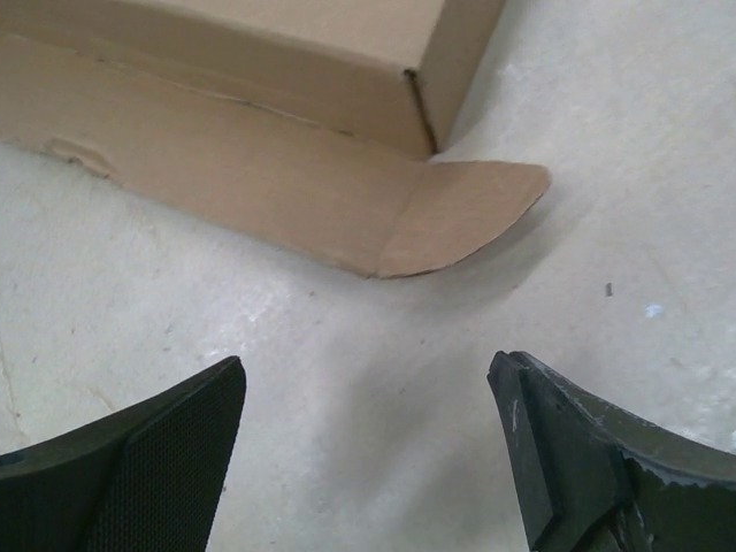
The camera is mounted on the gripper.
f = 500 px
Q: distance from camera to the surface at <414, 391>?
(A) 25.8 centimetres
(B) 18.3 centimetres
A: B
Q: distance from camera to the surface at <61, 116>?
(A) 32.8 centimetres
(B) 15.0 centimetres
(C) 10.1 centimetres
(D) 22.2 centimetres
A: D
Q: distance from camera to the surface at <561, 496>?
(A) 9.4 centimetres
(B) 17.0 centimetres
(C) 30.7 centimetres
A: A
